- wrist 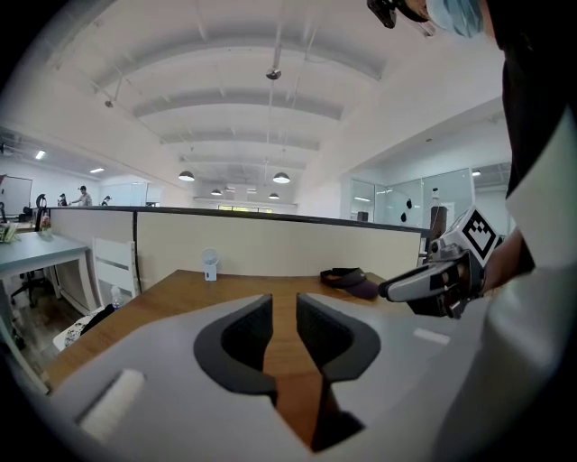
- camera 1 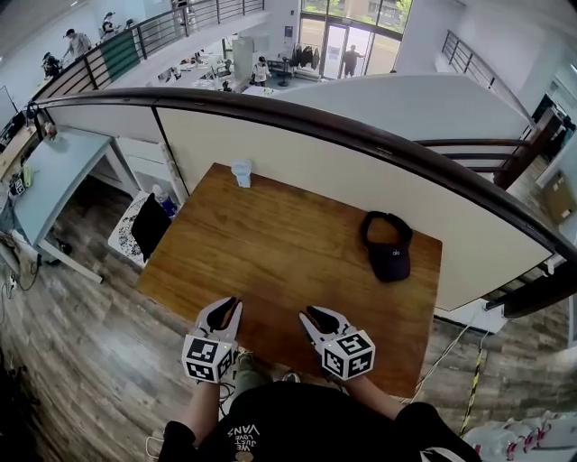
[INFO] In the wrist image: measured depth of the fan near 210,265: 0.5 meters
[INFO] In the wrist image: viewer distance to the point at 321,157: 4.1 meters
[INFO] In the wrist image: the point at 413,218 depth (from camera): 2.9 meters
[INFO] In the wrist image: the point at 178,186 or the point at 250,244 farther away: The point at 178,186
